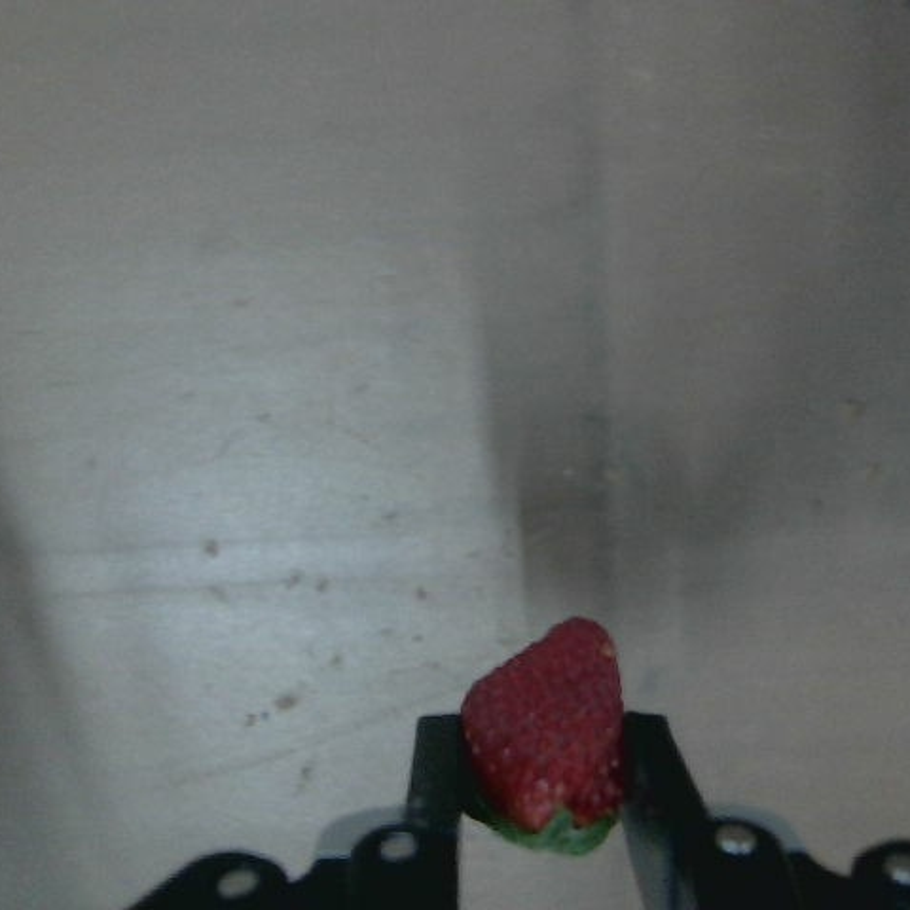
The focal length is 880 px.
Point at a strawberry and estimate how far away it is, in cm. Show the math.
Position in the image: (545, 715)
Opposite edges: (542, 639), (542, 848)
Span in pixels = 848 − 639 = 209 px
Actual span ≈ 3.3 cm
Distance = focal length × actual span / span in pixels = 880 × 3.3 / 209 = 13.9 cm
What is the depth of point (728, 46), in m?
0.167
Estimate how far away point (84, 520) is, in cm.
19.3
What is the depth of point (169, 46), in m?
0.170
